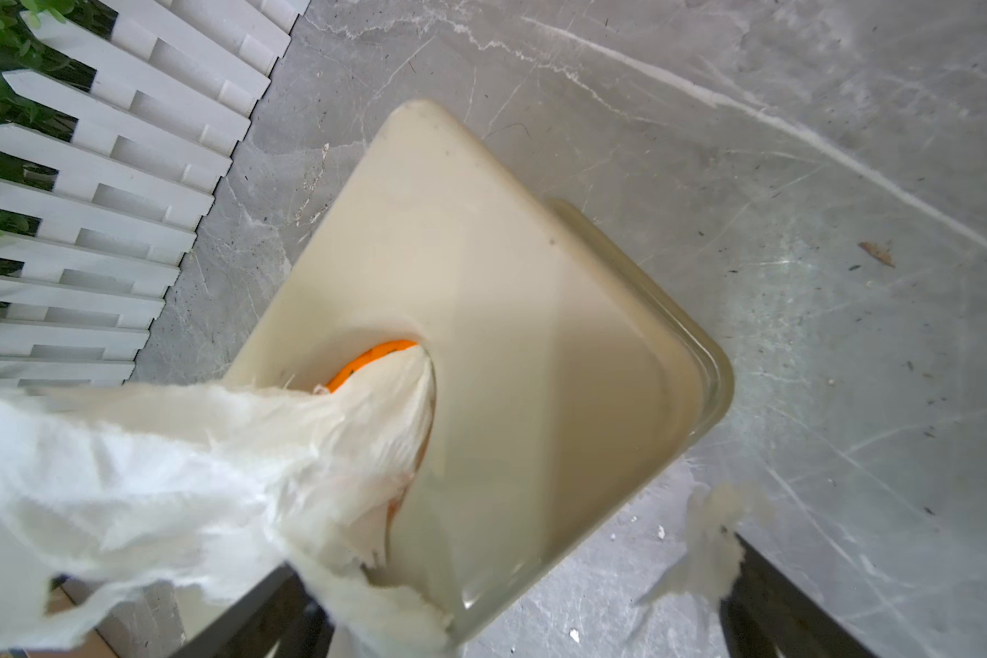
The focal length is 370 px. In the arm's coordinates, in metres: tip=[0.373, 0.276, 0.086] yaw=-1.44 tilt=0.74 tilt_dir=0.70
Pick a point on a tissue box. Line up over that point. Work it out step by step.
Tissue box: pixel (526, 314)
Going straight down, the gripper lands at: (602, 476)
Offset right in the image ≈ 0.010 m, ignoring height (the point only appears left of the landing spot because of the viewpoint)
Offset up in the image ≈ 0.051 m
Image right, in the arm's axes = (cos(yaw), sin(yaw)) = (cos(-1.44), sin(-1.44)) = (0.130, -0.991)
Image up, in the arm's axes = (-sin(yaw), cos(yaw)) = (0.991, 0.130)
Move = offset right · image right + offset up · image up = 0.010 · (0.130, -0.991) + 0.051 · (0.991, 0.130) = (0.052, -0.003) m
Goal = tip + move = (0.373, 0.276) + (0.052, -0.003) = (0.425, 0.273) m
Length of the move = √(0.052² + (-0.003)²) = 0.052 m
Lined up to begin with (within 0.02 m)? 0.052 ≥ 0.02, so no
